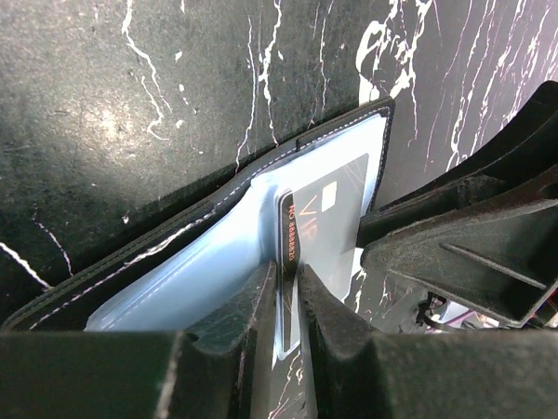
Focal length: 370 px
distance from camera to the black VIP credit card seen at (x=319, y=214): 14.6 centimetres
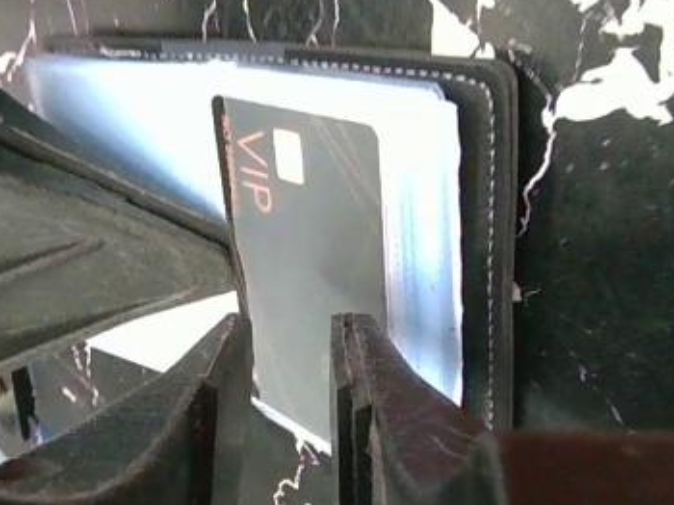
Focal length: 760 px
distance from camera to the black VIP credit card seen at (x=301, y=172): 16.4 centimetres
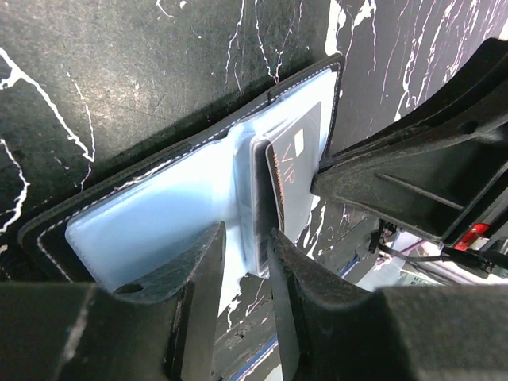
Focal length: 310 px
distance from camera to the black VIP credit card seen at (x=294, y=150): 14.6 centimetres
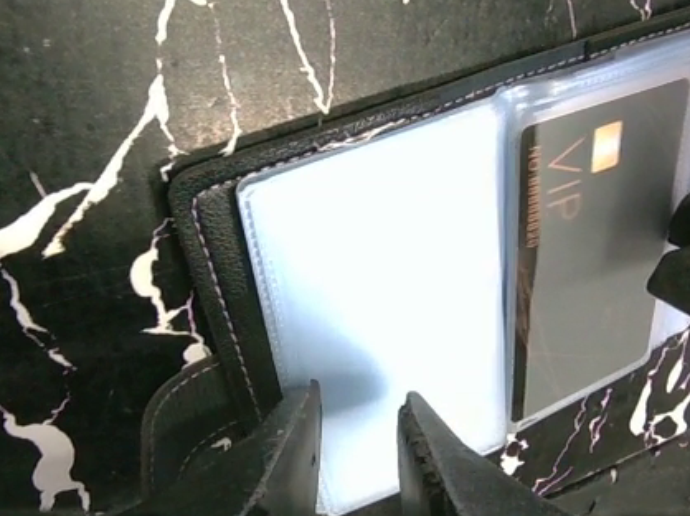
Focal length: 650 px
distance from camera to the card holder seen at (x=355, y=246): 13.9 centimetres
